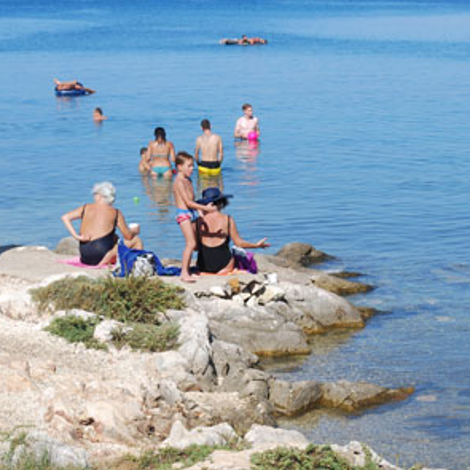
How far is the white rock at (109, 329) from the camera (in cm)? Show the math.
Endpoints: (93, 331), (121, 331)
True size ≈ 29.7 cm
Apparent size = 121 - 93 = 28 px
Focal length ≈ 1080 px
Distance = focal length · true size / apparent size = 1080 · 29.7 / 28 = 1145.6 cm
